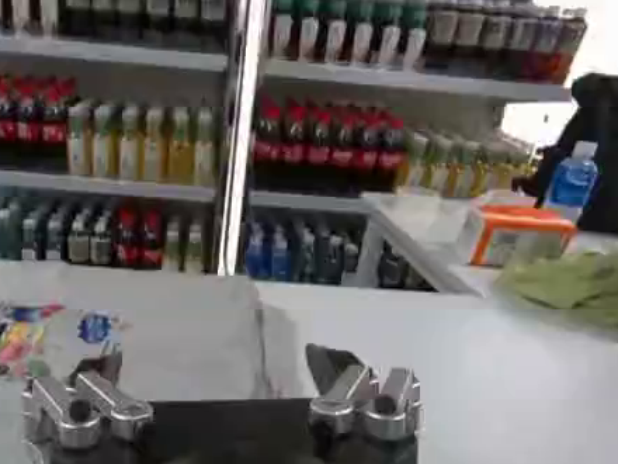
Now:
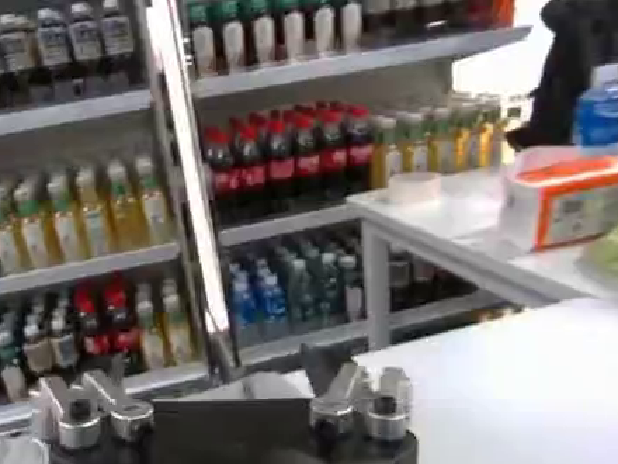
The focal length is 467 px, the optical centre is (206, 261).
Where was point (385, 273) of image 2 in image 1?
[375, 265]
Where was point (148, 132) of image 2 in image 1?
[215, 92]
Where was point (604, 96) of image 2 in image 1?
[577, 166]
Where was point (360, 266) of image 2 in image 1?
[358, 255]
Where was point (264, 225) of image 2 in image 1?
[289, 197]
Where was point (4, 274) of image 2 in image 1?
[69, 174]
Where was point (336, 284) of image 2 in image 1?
[335, 265]
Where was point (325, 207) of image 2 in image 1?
[343, 196]
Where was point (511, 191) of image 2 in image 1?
[469, 217]
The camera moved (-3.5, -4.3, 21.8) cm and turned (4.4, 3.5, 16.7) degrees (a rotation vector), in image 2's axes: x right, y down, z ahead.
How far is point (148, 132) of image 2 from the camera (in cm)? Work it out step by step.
Match in image 1: (215, 92)
Lens distortion: small
Corrected for the turn = (215, 92) rotated by (-4.4, -3.5, -16.7) degrees = (144, 139)
Shift in y = 139 − 132 = 7 px, too small to triangulate
Estimated depth ≈ 143.2 cm
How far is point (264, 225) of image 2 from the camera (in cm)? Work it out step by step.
Match in image 1: (289, 197)
Lens distortion: small
Corrected for the turn = (289, 197) rotated by (-4.4, -3.5, -16.7) degrees = (243, 216)
Shift in x = 243 − 264 = -21 px
Pixels from centre = 243 − 206 = 37 px
Depth = (focal length × move right − pixels from centre × move ahead) ÷ shift = (467 × (-3.5) − 37 × 21.8) ÷ (-21) = (-1634.5 − 806.6) ÷ (-21) = -2441.1 ÷ (-21) = 116.2 cm
